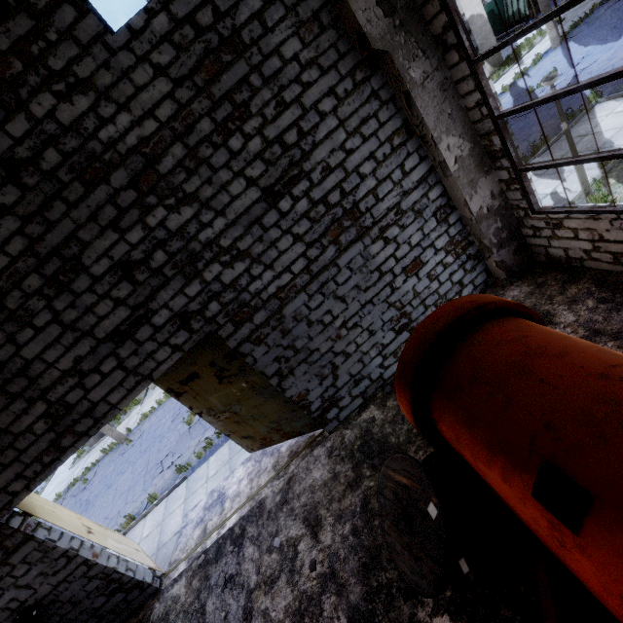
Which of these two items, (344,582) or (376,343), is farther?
(376,343)

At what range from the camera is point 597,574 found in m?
2.44

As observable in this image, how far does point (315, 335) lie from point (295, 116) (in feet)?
13.5

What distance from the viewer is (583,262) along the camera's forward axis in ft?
20.2

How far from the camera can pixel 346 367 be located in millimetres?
7129

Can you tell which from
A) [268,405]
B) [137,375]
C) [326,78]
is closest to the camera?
[326,78]

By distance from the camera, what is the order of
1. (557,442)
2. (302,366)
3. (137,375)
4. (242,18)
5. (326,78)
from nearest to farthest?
(557,442), (242,18), (326,78), (137,375), (302,366)

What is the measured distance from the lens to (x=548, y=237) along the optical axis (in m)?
6.38

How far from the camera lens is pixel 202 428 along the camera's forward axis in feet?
43.3

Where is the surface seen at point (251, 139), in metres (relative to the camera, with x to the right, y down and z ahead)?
(-1.02, -2.93, 5.31)

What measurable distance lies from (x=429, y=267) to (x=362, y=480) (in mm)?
4709

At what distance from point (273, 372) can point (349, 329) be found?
1912 mm

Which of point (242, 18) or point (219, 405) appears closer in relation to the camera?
point (242, 18)

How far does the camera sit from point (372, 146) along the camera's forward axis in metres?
5.88

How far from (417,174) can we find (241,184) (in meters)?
3.48

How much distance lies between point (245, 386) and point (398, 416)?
351 centimetres

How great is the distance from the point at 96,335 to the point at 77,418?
1.72 metres

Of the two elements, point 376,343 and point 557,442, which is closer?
point 557,442

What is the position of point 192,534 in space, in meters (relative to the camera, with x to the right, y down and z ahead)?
(-3.23, 6.05, 8.44)

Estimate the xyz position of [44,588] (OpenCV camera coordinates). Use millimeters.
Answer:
(-5743, 5953, 6695)

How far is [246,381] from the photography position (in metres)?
7.21

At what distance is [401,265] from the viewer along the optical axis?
22.2ft

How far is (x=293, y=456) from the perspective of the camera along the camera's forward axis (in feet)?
26.0
